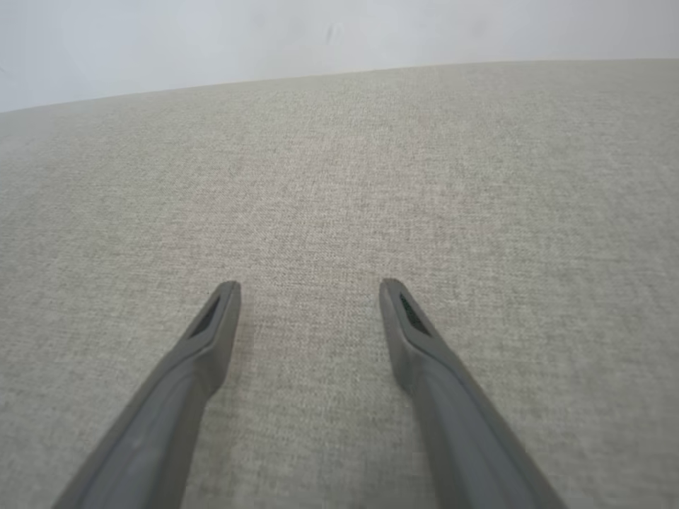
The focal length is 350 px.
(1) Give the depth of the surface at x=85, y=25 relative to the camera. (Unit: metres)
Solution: Approx. 0.501 m
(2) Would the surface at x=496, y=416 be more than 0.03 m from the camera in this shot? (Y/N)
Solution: Y
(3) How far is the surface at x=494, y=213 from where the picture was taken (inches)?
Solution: Approx. 5.2 in
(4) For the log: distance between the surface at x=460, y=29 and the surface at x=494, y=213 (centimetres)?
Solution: Approx. 41.4 cm
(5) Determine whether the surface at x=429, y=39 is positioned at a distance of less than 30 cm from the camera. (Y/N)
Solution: N
